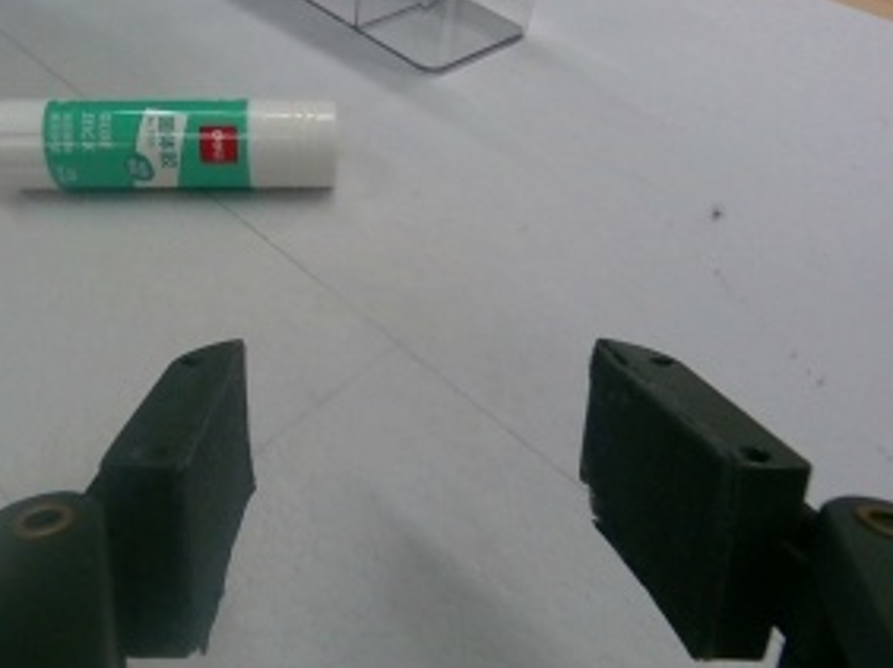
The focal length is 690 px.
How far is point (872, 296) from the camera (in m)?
0.197
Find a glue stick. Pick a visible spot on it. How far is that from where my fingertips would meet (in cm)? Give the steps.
Where the fingertips would meet: pixel (411, 394), depth ~ 11.2 cm
Glue stick: pixel (232, 140), depth ~ 19.3 cm
Forward = object depth - fingertip depth = 19.3 - 11.2 = 8.1 cm
Right of the fingertips ~ -4.4 cm
Down from the fingertips ~ -6.6 cm
Distance = sqrt(forward**2 + right**2 + down**2) = sqrt(8.1**2 + (-4.4)**2 + (-6.6)**2) = 11.3 cm
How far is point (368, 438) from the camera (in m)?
0.160
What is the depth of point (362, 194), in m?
0.213
